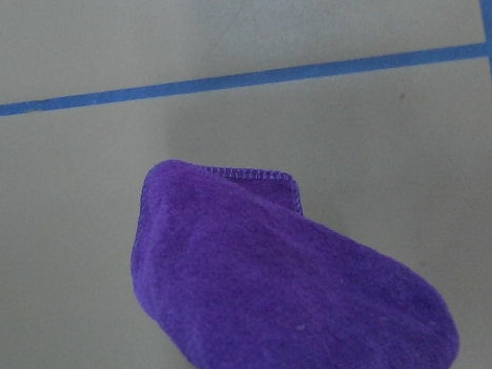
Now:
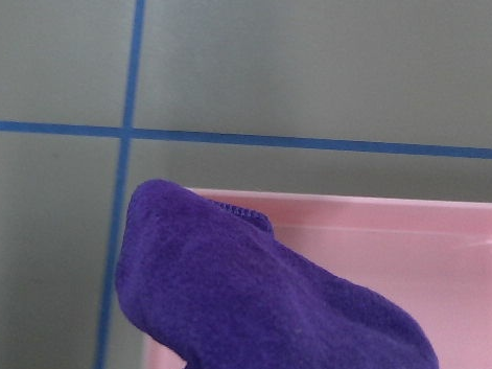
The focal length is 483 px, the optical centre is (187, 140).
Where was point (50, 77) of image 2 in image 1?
out of view
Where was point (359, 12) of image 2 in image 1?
out of view
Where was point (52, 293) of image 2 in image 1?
[445, 278]
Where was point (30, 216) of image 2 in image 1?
[388, 183]
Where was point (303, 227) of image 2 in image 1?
out of view
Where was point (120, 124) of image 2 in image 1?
[484, 42]
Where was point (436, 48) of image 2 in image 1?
out of view
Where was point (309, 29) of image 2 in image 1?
out of view
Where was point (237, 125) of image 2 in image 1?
out of view
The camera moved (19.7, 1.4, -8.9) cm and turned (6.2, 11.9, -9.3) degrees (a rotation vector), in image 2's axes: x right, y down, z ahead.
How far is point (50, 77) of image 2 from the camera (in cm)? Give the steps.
Match in image 1: out of view, so can't triangulate
Estimated depth ≈ 46.7 cm
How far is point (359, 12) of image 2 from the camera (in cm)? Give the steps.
Match in image 1: out of view, so can't triangulate
Estimated depth ≈ 49.3 cm
